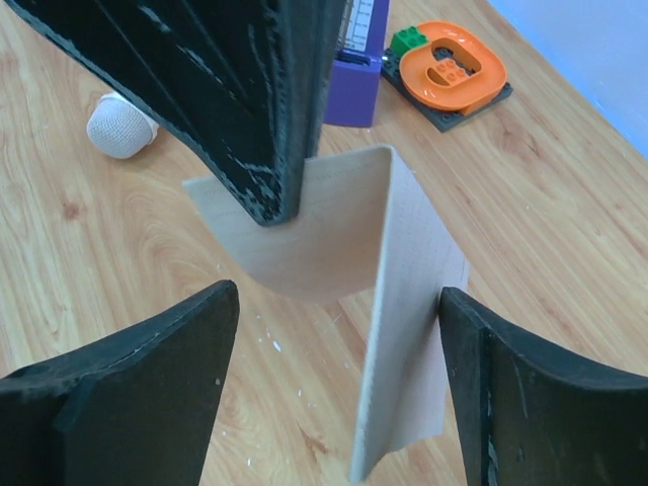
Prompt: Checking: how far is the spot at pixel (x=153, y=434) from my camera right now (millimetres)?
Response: In this image, the depth of the spot at pixel (x=153, y=434) is roughly 92 millimeters.

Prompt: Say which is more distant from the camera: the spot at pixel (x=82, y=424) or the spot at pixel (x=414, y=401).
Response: Comparing how far the spot at pixel (x=82, y=424) and the spot at pixel (x=414, y=401) are from the camera, the farther is the spot at pixel (x=414, y=401).

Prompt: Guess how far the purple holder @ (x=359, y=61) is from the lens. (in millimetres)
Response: In camera coordinates, the purple holder @ (x=359, y=61) has a depth of 406 millimeters.

